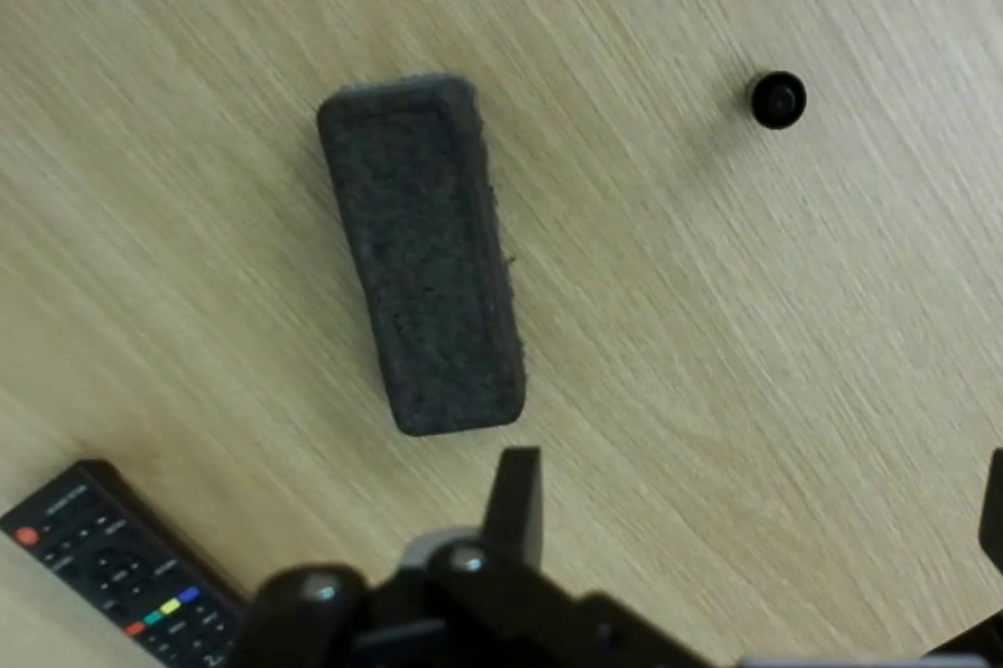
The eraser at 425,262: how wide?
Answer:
2.0 inches
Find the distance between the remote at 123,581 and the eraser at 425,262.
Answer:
7.8 inches
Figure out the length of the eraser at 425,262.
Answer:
5.0 inches
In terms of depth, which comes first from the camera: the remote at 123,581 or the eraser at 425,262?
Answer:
the eraser
